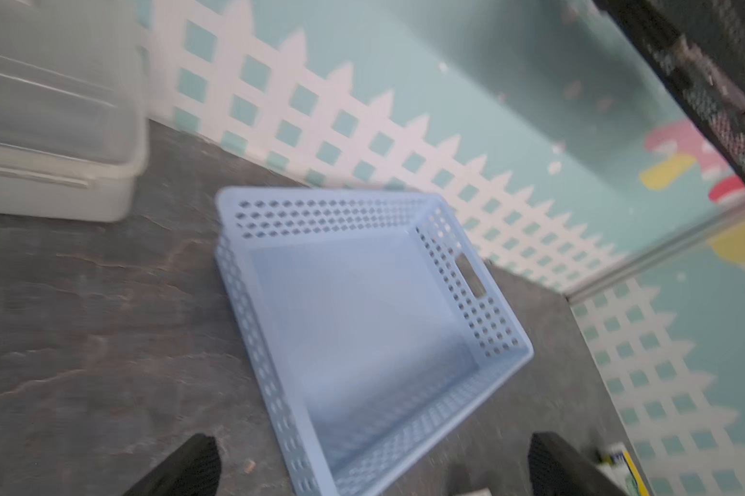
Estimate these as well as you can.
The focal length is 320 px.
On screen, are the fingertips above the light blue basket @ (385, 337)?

no

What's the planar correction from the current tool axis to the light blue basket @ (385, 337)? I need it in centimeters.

right 2.3 centimeters, then down 16.7 centimeters

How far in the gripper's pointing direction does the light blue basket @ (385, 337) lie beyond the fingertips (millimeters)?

270 millimeters

